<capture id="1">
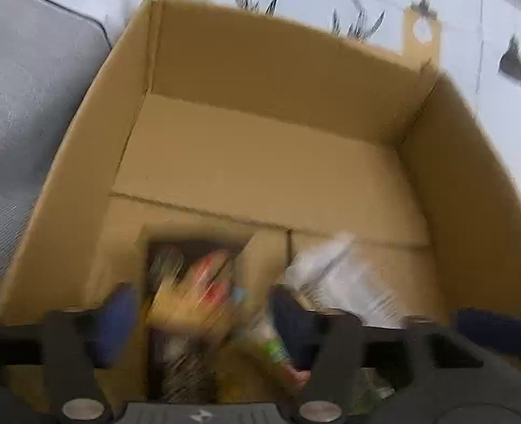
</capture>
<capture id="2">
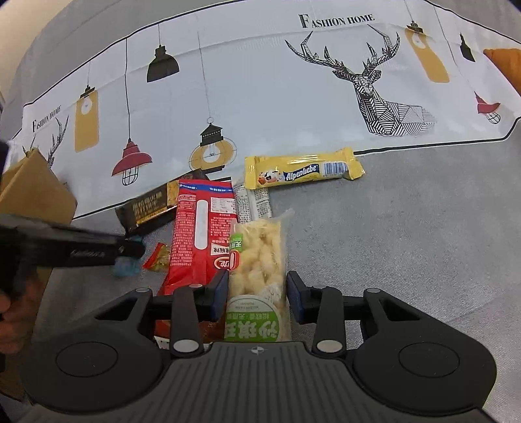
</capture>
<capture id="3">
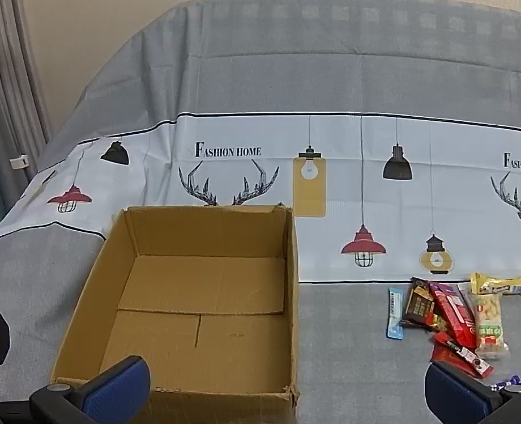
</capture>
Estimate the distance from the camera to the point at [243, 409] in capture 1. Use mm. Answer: 62 millimeters
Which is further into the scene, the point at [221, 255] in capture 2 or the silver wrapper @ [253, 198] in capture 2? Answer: the silver wrapper @ [253, 198] in capture 2
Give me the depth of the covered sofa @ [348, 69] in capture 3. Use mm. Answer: 783 millimeters
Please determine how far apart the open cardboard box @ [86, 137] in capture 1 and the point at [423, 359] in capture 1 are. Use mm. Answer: 182 millimeters
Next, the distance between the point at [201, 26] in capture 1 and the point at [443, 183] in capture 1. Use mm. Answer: 246 millimeters
